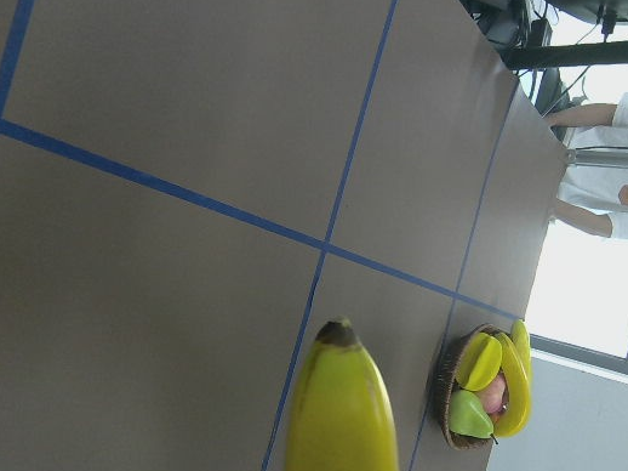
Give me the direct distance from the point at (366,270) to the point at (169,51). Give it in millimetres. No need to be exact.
About 399 mm.
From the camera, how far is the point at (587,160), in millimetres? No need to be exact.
About 1313 mm.
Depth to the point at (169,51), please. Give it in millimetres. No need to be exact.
About 463 mm.
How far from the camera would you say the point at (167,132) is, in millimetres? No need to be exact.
About 474 mm.
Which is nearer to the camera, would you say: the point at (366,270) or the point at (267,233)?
The point at (267,233).
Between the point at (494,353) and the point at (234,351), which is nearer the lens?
The point at (234,351).
